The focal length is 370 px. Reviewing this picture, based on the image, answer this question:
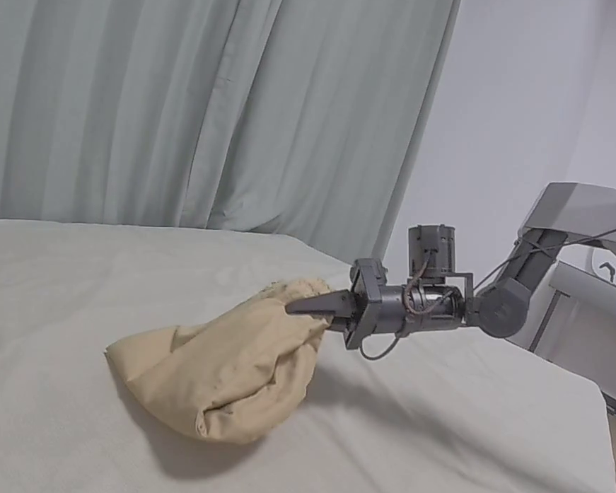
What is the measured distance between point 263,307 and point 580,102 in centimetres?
256.5

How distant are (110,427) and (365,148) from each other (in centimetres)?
185.9

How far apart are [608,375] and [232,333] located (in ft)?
9.293

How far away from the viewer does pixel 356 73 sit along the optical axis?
1.739 m

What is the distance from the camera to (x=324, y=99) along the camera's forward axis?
165.0cm

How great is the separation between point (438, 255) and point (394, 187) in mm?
1906

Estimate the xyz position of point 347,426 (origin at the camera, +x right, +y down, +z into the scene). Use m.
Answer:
(0.050, 0.215, 0.406)

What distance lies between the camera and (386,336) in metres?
0.753

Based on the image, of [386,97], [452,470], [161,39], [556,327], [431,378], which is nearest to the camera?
[452,470]

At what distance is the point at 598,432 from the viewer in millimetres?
597

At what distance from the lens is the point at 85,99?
3.300 ft

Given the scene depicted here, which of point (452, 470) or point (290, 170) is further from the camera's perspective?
point (290, 170)

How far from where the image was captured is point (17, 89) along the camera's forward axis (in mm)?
862

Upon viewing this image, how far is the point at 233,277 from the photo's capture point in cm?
88.4

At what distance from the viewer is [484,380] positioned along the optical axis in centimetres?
67.0

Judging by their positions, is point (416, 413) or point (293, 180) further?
point (293, 180)

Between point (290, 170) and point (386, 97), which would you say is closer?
point (290, 170)

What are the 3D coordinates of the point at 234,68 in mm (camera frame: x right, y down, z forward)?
(-253, -647, 1296)

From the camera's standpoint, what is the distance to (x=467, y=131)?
2.122 m

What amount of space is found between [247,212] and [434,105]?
141.1 cm

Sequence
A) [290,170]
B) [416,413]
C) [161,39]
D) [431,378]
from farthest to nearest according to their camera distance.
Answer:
1. [290,170]
2. [161,39]
3. [431,378]
4. [416,413]

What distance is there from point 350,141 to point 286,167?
413mm

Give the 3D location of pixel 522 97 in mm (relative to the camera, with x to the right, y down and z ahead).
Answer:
(1226, -920, 1984)
